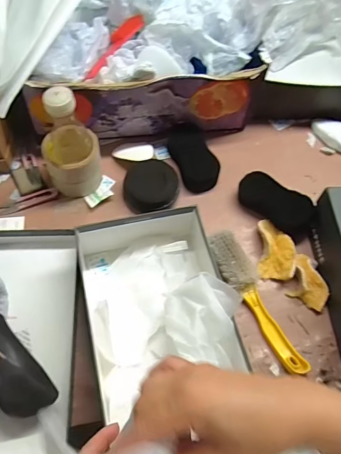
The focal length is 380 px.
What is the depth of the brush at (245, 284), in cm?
56.0
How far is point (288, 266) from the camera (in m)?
0.574
